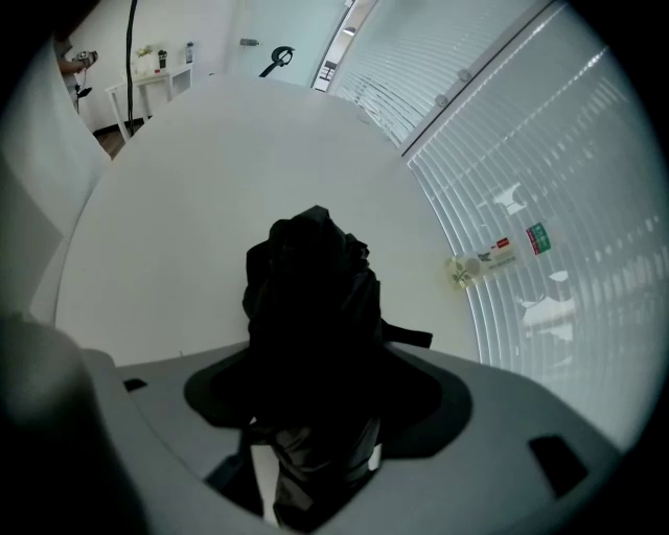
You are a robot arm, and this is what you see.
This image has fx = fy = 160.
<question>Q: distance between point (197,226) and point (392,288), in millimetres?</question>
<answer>about 253mm</answer>
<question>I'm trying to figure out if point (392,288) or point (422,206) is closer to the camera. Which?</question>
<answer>point (392,288)</answer>
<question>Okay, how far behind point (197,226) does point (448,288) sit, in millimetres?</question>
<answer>about 110mm</answer>
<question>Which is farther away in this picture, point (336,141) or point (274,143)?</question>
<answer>point (336,141)</answer>
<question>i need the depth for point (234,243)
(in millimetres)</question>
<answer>about 155mm</answer>
